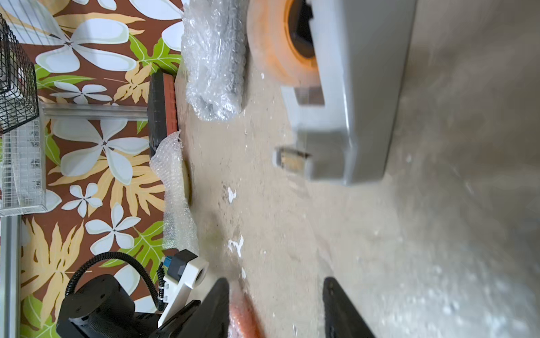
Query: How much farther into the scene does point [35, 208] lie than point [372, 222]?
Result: 45.5 cm
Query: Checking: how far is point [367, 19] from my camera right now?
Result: 9.2 cm
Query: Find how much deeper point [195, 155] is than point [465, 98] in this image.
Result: 39.4 cm
